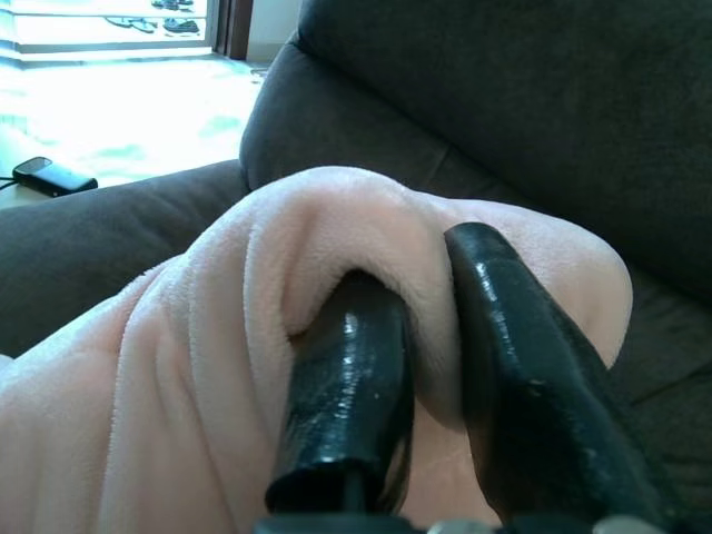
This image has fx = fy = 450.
Which lies at a shorter distance from the camera: the point at column 670, row 320 or the point at column 379, row 32?
The point at column 670, row 320.
Measure how far the point at column 670, row 320 and the point at column 379, row 32 are from each other.
Roughly 38.6 cm.
Please tell me the depth of the point at column 666, row 428 as seen from the camera.
Roughly 39.4 cm.
